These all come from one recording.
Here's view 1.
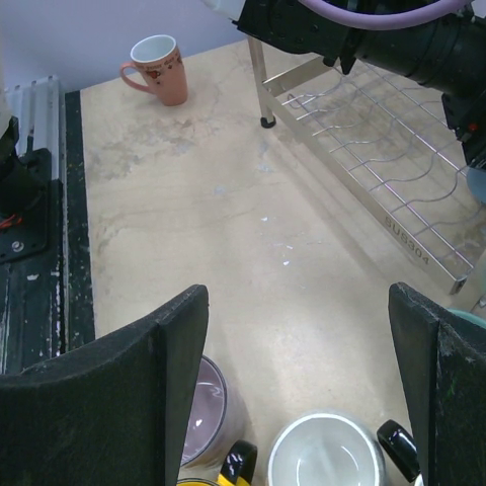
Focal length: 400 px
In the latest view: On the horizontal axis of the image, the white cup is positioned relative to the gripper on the right.
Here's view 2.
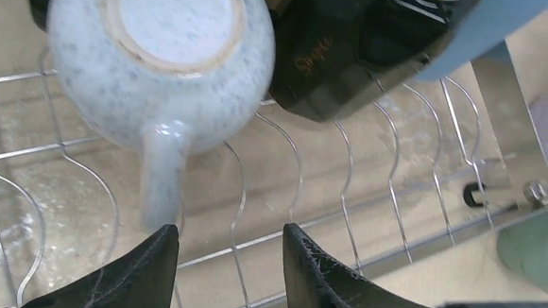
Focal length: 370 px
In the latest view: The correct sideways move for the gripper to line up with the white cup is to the left.
